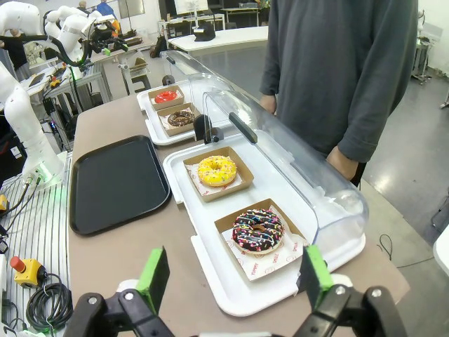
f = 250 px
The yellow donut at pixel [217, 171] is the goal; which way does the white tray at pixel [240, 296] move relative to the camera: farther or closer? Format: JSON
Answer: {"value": "farther"}
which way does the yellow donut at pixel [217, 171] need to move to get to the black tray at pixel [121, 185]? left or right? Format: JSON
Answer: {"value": "left"}
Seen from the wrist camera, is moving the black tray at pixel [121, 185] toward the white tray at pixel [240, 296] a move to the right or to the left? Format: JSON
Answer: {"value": "right"}
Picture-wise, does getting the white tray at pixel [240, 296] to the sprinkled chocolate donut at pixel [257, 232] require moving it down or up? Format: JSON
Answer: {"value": "up"}
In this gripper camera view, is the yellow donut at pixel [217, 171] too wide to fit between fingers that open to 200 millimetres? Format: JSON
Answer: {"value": false}
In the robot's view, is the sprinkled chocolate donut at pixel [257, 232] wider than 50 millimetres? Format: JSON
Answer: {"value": true}
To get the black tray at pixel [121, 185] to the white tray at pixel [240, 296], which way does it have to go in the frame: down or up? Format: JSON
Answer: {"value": "down"}
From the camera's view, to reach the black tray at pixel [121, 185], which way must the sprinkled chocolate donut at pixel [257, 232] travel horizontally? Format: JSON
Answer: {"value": "left"}
